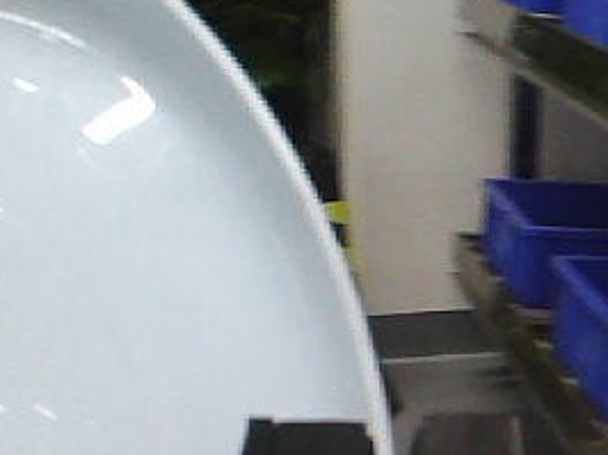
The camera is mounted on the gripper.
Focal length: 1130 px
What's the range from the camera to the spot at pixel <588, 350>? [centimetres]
180.1 cm
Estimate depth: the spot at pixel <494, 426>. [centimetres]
10.3 cm
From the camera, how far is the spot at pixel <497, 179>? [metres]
2.348 m
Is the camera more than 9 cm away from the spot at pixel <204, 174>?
yes
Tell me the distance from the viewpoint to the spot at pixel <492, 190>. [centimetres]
229.5 cm
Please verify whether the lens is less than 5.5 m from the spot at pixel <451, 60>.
yes
